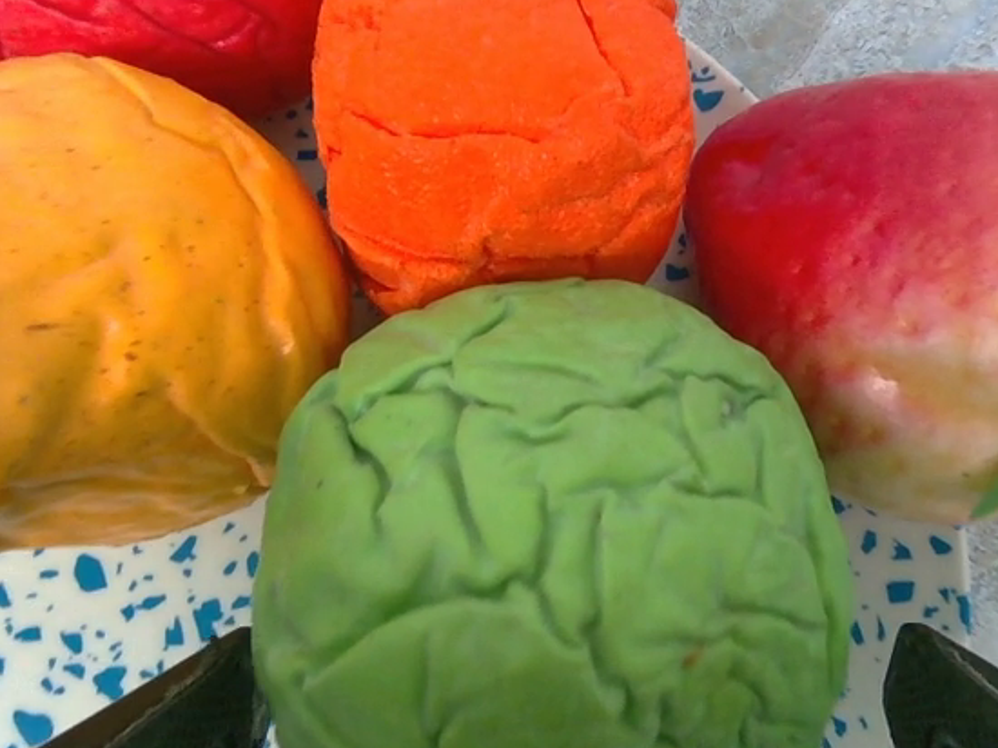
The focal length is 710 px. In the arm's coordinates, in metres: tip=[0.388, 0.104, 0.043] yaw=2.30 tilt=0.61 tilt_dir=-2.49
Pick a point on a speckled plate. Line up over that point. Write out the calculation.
Speckled plate: pixel (80, 623)
Spot straight below the gripper: (580, 665)
Gap right in the picture ≈ -0.086 m
Gap up in the picture ≈ 0.002 m
Picture right, in the arm's axes = (cos(yaw), sin(yaw)) = (cos(2.30), sin(2.30)) = (-0.666, 0.746)
Picture up, in the arm's axes = (-sin(yaw), cos(yaw)) = (-0.746, -0.666)
Move = gap right × picture right + gap up × picture up = -0.086 × (-0.666, 0.746) + 0.002 × (-0.746, -0.666) = (0.056, -0.065) m
Target = tip + move = (0.388, 0.104) + (0.056, -0.065) = (0.444, 0.039) m
Length of the move = √(0.056² + (-0.065)²) = 0.086 m
Lined up already (within 0.02 m)? 0.086 ≥ 0.02, so no
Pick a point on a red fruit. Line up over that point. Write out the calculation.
Red fruit: pixel (919, 240)
Spot straight below the gripper: (580, 665)
Gap right in the picture ≈ 0.037 m
Gap up in the picture ≈ 0.050 m
Picture right, in the arm's axes = (cos(yaw), sin(yaw)) = (cos(2.30), sin(2.30)) = (-0.666, 0.746)
Picture up, in the arm's axes = (-sin(yaw), cos(yaw)) = (-0.746, -0.666)
Move = gap right × picture right + gap up × picture up = 0.037 × (-0.666, 0.746) + 0.050 × (-0.746, -0.666) = (-0.062, -0.006) m
Target = tip + move = (0.388, 0.104) + (-0.062, -0.006) = (0.326, 0.098) m
Length of the move = √((-0.062)² + (-0.006)²) = 0.062 m
Lined up already (within 0.02 m)? 0.062 ≥ 0.02, so no
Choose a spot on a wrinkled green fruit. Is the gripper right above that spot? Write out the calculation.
Wrinkled green fruit: pixel (552, 603)
Spot straight below the gripper: (580, 665)
Gap right in the picture ≈ -0.004 m
Gap up in the picture ≈ 0.013 m
Picture right, in the arm's axes = (cos(yaw), sin(yaw)) = (cos(2.30), sin(2.30)) = (-0.666, 0.746)
Picture up, in the arm's axes = (-sin(yaw), cos(yaw)) = (-0.746, -0.666)
Move = gap right × picture right + gap up × picture up = -0.004 × (-0.666, 0.746) + 0.013 × (-0.746, -0.666) = (-0.007, -0.012) m
Target = tip + move = (0.388, 0.104) + (-0.007, -0.012) = (0.381, 0.092) m
Length of the move = √((-0.007)² + (-0.012)²) = 0.014 m
Lined up (within 0.02 m)? 0.014 < 0.02, so yes
